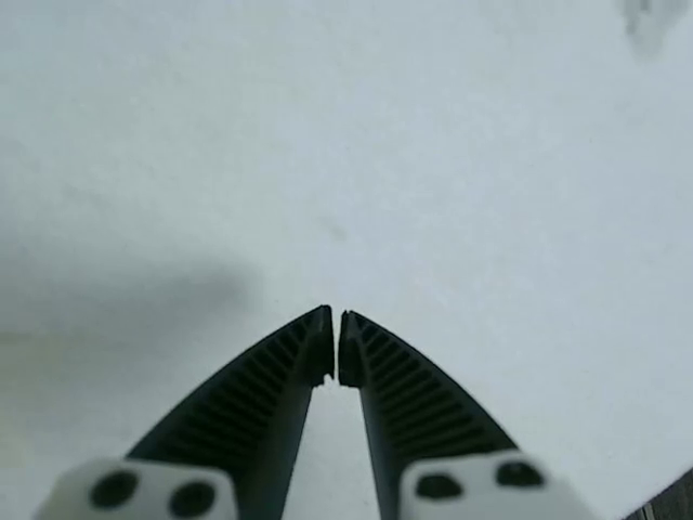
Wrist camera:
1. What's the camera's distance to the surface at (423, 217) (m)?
From where the picture was taken, the surface at (423, 217) is about 0.176 m away.
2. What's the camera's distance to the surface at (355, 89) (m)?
From where the picture was taken, the surface at (355, 89) is about 0.162 m away.
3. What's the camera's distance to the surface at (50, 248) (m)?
From where the picture was taken, the surface at (50, 248) is about 0.145 m away.
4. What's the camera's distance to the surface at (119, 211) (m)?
From where the picture was taken, the surface at (119, 211) is about 0.150 m away.
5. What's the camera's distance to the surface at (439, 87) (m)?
From where the picture was taken, the surface at (439, 87) is about 0.171 m away.
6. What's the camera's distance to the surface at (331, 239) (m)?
From where the picture was taken, the surface at (331, 239) is about 0.169 m away.
